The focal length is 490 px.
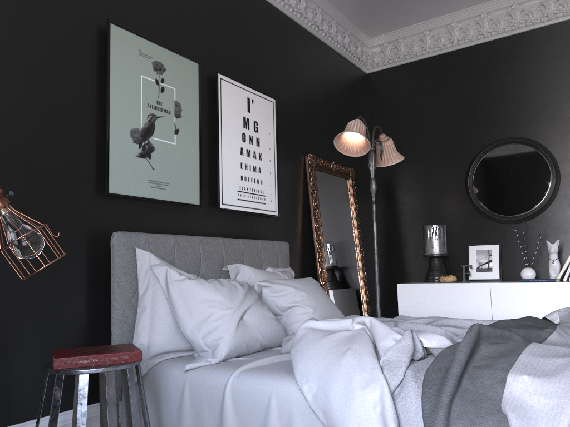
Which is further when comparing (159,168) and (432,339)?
(159,168)

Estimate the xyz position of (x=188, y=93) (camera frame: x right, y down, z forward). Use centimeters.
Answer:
(-69, -93, 353)

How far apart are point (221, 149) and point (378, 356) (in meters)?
2.19

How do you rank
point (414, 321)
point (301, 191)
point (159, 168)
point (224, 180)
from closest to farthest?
point (414, 321) → point (159, 168) → point (224, 180) → point (301, 191)

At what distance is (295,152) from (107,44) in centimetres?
215

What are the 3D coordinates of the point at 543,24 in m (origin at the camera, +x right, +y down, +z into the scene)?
(2.69, -2.07, 5.14)

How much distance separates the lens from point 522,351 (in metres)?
1.84

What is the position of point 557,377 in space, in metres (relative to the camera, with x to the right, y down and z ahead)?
(0.89, 0.50, 1.61)

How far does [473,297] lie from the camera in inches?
187

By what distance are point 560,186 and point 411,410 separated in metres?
4.12

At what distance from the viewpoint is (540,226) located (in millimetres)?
5050

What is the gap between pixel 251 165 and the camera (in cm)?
408

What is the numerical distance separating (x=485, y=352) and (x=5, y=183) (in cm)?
235

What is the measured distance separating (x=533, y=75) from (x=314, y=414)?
465 cm

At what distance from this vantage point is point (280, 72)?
15.2 ft

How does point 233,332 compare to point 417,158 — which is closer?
point 233,332

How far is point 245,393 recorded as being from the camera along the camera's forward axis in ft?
7.30

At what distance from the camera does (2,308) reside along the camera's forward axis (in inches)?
95.1

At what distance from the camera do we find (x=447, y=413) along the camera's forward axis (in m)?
1.62

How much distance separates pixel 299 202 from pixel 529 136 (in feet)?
8.40

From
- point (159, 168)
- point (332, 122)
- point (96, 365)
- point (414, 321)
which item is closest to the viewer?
point (96, 365)

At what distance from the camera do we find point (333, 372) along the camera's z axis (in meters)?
2.02
